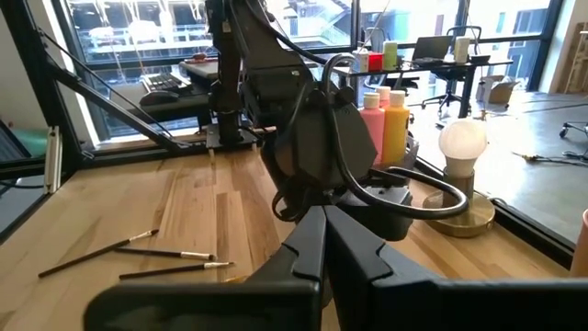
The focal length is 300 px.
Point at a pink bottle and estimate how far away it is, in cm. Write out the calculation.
Position in the image: (372, 113)
Opposite edges: (366, 92), (382, 146)
Apparent size = sqrt((382 - 366)^2 + (146 - 92)^2) = 56 px
True size: about 9.8 cm
Depth = focal length * true size / apparent size = 300 * 9.8 / 56 = 52.5 cm
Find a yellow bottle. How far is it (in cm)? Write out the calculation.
Position in the image: (397, 111)
Opposite edges: (384, 127), (407, 129)
Apparent size = sqrt((407 - 384)^2 + (129 - 127)^2) = 23 px
True size: about 4.2 cm
Depth = focal length * true size / apparent size = 300 * 4.2 / 23 = 54.8 cm
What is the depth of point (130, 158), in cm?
70.5
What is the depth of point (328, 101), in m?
0.221
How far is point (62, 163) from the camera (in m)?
0.651
